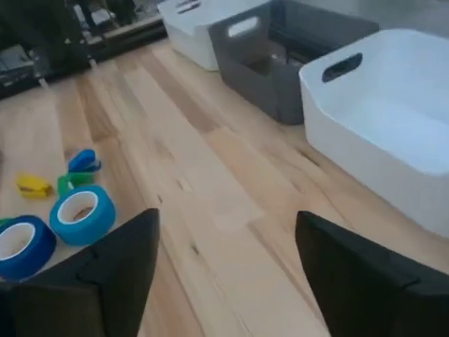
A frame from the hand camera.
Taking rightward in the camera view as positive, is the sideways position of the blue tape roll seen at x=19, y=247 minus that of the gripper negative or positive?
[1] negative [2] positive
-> 1
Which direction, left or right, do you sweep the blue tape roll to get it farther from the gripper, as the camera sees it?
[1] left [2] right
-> 1
